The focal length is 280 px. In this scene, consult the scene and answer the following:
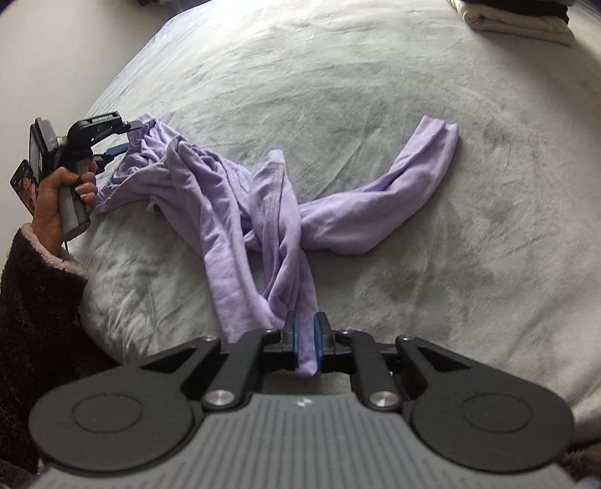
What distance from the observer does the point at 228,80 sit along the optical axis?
15.17 inches

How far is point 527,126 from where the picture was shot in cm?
17.0

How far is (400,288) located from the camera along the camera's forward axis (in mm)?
170

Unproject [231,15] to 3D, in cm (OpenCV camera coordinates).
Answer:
(-22.9, -76.6, 65.3)

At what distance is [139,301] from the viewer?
25.4 centimetres

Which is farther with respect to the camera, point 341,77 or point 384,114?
point 341,77

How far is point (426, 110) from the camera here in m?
0.22

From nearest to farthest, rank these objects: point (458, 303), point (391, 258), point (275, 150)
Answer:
point (458, 303) → point (391, 258) → point (275, 150)

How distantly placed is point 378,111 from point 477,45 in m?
0.20

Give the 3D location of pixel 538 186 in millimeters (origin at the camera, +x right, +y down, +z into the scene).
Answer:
(180, -49, 151)

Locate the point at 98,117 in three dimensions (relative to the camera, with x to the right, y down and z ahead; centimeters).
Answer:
(-29.6, -19.3, 29.2)

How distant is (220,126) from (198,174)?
0.12 metres

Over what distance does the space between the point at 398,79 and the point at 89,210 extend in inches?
16.50

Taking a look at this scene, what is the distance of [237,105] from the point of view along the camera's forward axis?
33.5cm

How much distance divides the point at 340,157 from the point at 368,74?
0.13m

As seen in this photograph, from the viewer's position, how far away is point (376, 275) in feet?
0.59

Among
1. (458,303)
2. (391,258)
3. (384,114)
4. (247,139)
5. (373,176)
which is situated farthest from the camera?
(247,139)

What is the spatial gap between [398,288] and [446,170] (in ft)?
0.32

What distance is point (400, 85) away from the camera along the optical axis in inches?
9.49

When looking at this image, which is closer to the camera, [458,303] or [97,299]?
[458,303]

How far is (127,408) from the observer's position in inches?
1.90

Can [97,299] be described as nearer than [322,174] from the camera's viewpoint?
No

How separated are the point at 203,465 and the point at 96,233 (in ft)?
1.48
